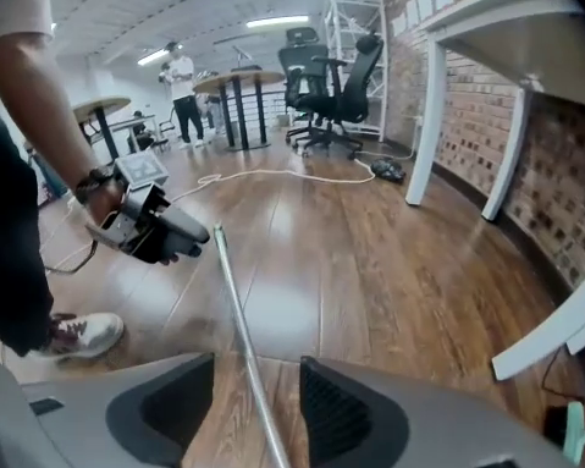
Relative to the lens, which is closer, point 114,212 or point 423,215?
point 114,212

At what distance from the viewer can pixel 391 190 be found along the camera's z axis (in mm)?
940

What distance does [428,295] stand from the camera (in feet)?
1.338

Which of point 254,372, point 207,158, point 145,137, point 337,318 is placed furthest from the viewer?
point 145,137

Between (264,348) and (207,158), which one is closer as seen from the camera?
(264,348)

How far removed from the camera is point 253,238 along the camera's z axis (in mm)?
575

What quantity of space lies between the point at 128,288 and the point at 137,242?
30.4 cm

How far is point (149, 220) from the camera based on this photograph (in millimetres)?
220

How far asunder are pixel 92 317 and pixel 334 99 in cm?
173.2

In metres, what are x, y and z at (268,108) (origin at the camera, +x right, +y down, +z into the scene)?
(-0.572, -3.586, 4.790)

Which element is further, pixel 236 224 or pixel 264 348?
pixel 236 224

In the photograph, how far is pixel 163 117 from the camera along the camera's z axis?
173.66 inches

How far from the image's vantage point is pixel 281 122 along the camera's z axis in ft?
14.632

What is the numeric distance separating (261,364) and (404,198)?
93.9 centimetres

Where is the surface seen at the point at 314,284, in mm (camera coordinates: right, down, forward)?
(54, 118, 431)

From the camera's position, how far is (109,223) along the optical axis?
17.7 cm

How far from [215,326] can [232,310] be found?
0.050m

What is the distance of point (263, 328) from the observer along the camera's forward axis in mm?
330

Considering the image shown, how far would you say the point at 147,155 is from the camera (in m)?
0.228

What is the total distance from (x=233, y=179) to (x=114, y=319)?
0.945m

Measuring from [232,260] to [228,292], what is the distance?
0.114 meters

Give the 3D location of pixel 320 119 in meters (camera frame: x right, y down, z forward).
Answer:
(0.259, -0.974, 1.487)

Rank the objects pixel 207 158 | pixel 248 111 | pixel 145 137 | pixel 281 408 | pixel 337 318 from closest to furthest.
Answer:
pixel 281 408 → pixel 337 318 → pixel 207 158 → pixel 145 137 → pixel 248 111
